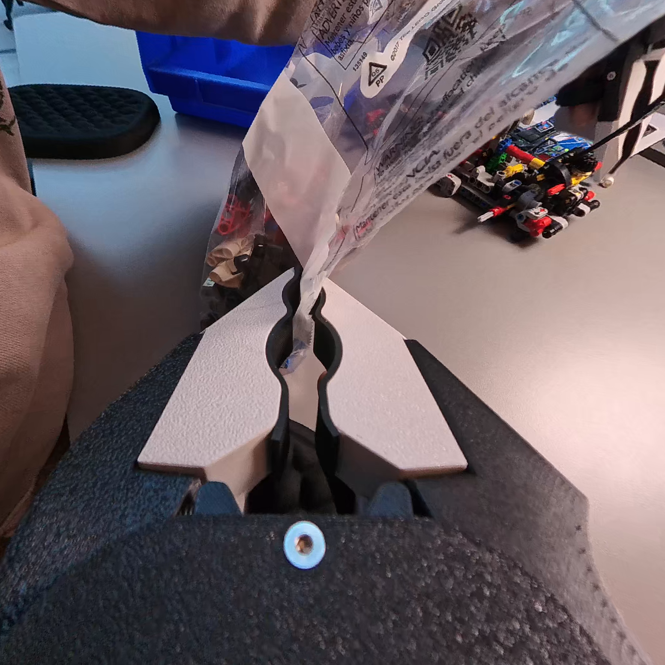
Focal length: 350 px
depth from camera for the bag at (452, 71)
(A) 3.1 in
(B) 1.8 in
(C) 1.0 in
A
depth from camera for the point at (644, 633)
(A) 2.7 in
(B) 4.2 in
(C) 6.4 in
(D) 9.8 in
C
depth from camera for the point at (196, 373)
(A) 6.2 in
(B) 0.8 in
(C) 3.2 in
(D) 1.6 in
C
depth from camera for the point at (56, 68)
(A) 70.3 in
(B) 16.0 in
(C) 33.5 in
B
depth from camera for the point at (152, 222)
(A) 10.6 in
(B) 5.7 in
A
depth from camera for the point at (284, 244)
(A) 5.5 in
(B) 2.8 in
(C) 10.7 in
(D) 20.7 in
A
